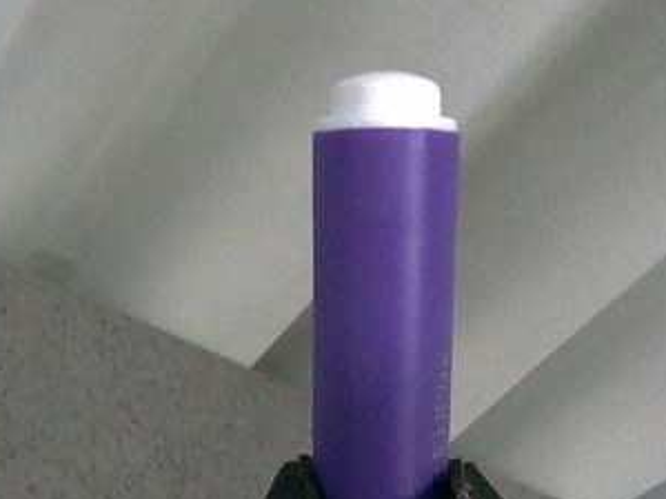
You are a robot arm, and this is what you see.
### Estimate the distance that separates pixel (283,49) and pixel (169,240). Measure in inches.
4 inches

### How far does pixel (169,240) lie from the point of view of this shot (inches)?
17 inches

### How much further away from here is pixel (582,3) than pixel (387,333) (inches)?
11 inches

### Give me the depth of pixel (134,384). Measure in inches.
15 inches

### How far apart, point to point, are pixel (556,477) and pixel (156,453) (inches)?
12 inches

